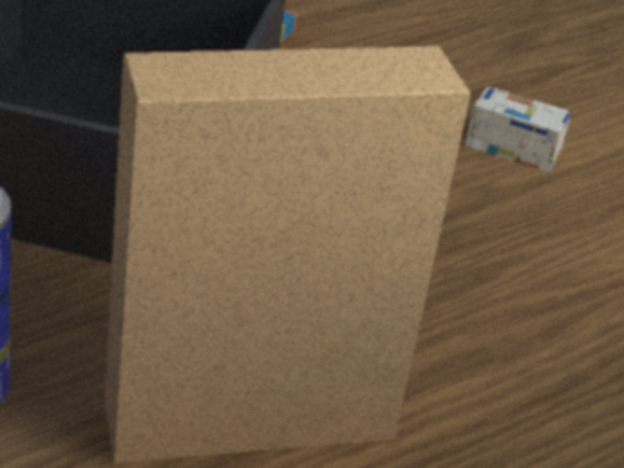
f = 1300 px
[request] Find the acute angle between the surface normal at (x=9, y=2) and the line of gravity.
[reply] 90°
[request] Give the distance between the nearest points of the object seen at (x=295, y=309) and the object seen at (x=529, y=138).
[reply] 11.3 inches
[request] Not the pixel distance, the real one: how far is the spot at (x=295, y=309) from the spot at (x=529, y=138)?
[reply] 14.7 inches
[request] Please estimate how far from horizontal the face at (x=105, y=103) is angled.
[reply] 0°
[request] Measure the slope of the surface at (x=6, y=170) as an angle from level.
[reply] 90°
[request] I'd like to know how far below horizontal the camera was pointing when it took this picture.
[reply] 36°
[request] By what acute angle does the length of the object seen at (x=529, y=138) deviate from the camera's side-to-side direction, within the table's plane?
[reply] 24°
